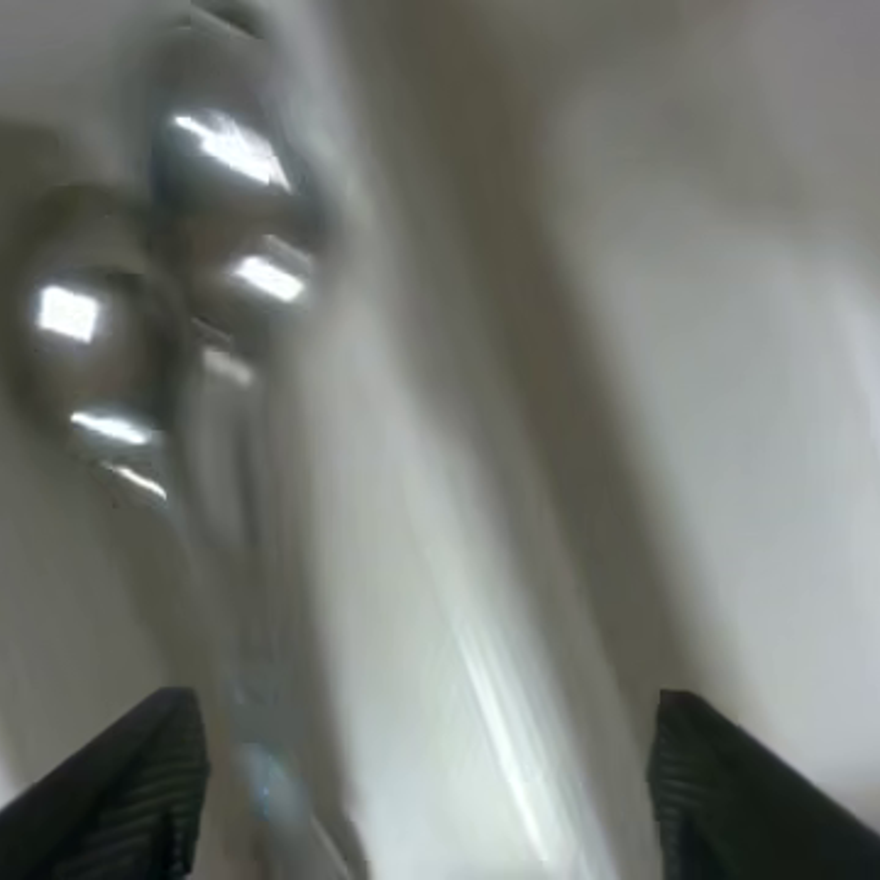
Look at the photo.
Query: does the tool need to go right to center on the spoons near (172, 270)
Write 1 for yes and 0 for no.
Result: 0
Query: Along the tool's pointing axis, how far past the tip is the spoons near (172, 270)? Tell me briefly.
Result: 4.3 inches in the pointing direction.
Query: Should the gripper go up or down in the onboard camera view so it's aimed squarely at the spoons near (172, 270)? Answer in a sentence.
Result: Head up to aim at the spoons near (172, 270).
